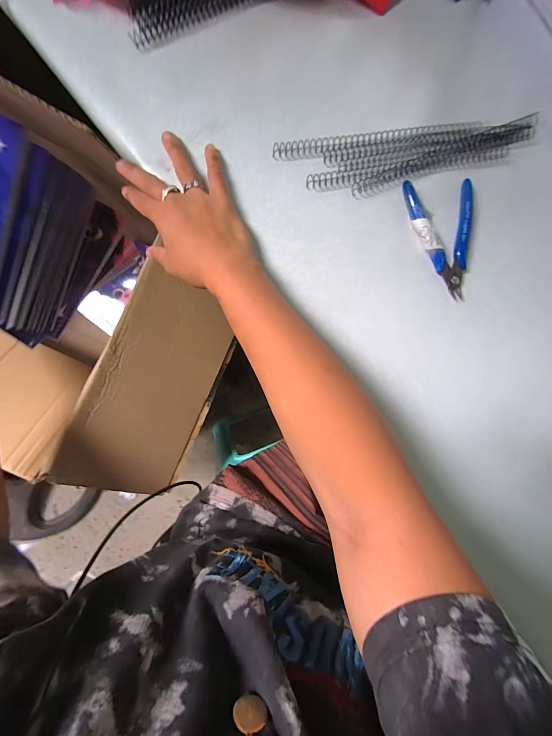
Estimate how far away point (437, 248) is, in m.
0.302
